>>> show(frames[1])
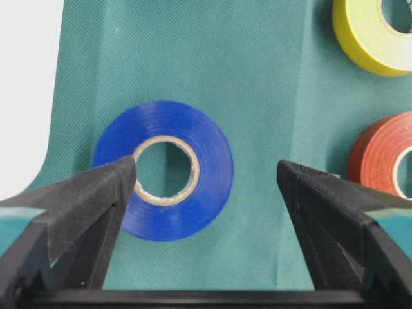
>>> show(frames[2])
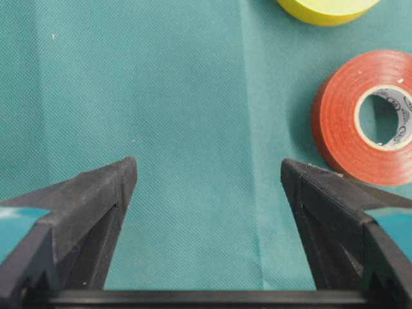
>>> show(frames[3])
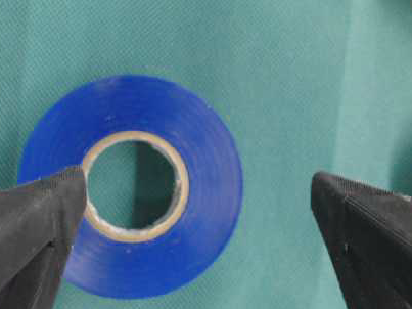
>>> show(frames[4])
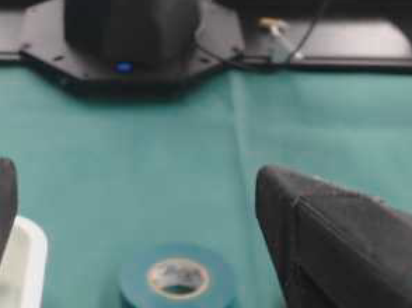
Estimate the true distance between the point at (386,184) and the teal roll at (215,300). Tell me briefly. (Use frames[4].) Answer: Around 21.1 cm, point to point.
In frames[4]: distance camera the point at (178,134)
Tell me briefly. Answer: The camera is 73.5 cm from the point at (178,134).
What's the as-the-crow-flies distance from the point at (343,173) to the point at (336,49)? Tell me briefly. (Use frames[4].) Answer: Roughly 22.5 cm.
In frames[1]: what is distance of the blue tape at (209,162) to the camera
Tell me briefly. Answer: It's 21.8 cm away.
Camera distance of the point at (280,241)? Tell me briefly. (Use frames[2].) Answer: 23.6 cm.
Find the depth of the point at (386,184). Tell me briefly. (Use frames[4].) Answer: I'd estimate 69.4 cm.
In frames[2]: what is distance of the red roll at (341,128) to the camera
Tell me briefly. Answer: It's roughly 22.2 cm from the lens.
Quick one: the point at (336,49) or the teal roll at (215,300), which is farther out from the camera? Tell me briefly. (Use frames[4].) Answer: I'd go with the point at (336,49).
